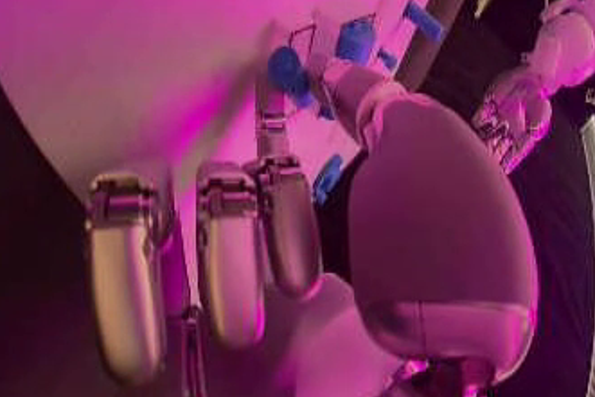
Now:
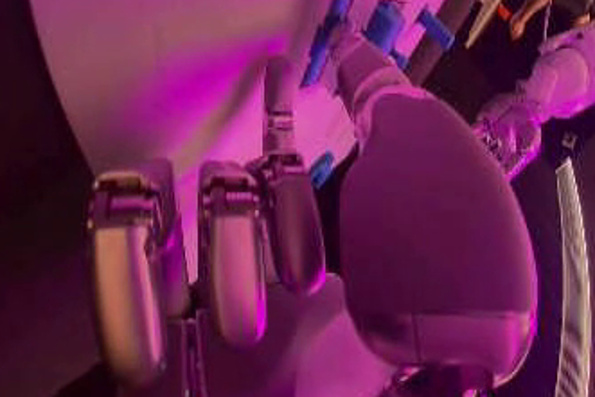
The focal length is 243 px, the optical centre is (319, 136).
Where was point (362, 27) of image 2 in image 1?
[332, 53]
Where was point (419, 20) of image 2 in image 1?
[406, 16]
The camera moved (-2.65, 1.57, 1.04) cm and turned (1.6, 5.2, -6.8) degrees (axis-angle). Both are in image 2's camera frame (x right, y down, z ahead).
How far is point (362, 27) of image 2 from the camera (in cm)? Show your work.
Same point in image 1: (332, 53)
Lens distortion: too large to triangulate
Depth ≈ 13.8 cm
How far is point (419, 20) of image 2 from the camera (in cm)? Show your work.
Same point in image 1: (406, 16)
Lens distortion: too large to triangulate
Depth ≈ 23.5 cm
